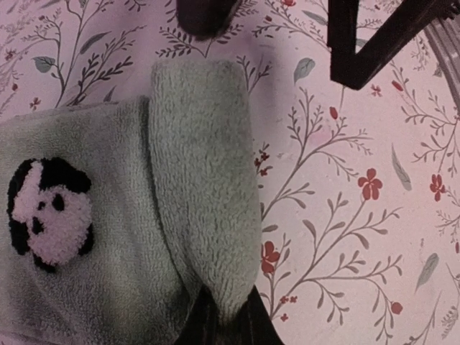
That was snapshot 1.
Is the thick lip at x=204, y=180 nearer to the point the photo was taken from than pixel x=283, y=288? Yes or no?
yes

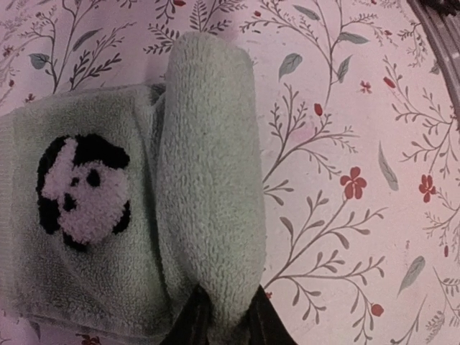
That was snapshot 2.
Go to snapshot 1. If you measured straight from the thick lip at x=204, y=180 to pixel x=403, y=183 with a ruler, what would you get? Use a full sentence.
The segment joining the thick lip at x=204, y=180 and pixel x=403, y=183 has a length of 0.125 m.

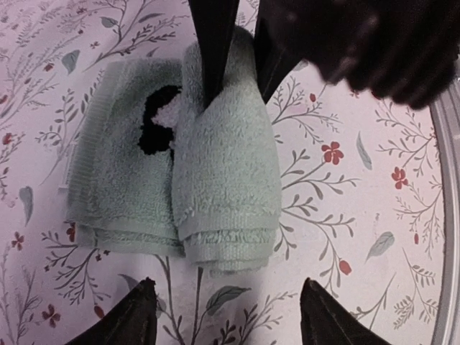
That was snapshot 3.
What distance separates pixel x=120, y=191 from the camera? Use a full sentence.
Measured from the camera, pixel x=120, y=191 is 0.131 m away.

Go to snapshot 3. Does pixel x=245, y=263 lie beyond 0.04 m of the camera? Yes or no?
yes

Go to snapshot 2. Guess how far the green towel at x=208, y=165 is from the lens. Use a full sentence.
Along the camera's viewing axis, the green towel at x=208, y=165 is 0.082 m out.

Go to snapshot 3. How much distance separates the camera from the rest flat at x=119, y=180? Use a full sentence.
The rest flat at x=119, y=180 has a depth from the camera of 0.134 m.

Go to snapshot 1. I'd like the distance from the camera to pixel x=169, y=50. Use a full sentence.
The distance from the camera to pixel x=169, y=50 comes out to 0.144 m.

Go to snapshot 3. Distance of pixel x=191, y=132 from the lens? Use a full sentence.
The camera sees pixel x=191, y=132 at a depth of 0.121 m.

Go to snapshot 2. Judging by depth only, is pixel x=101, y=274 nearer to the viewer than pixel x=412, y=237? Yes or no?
yes

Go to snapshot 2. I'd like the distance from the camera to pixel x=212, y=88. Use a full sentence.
Along the camera's viewing axis, pixel x=212, y=88 is 0.085 m out.

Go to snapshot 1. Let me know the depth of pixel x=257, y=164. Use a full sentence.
The distance from the camera to pixel x=257, y=164 comes out to 0.126 m.

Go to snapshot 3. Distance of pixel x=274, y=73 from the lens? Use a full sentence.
Relative to the camera, pixel x=274, y=73 sits at a depth of 0.115 m.

